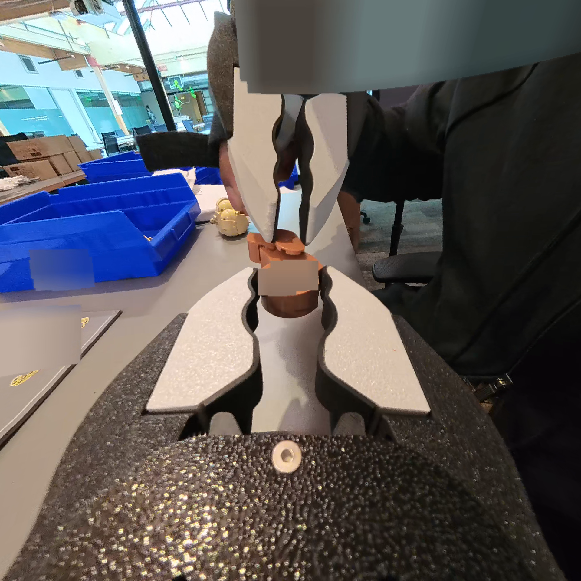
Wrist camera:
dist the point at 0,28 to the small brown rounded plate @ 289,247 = 8194 mm.
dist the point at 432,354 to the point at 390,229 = 2185 mm.
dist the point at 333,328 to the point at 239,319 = 34 mm.
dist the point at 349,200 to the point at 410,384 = 1597 mm.
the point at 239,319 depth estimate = 89 mm.
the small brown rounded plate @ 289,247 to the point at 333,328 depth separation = 49 mm.
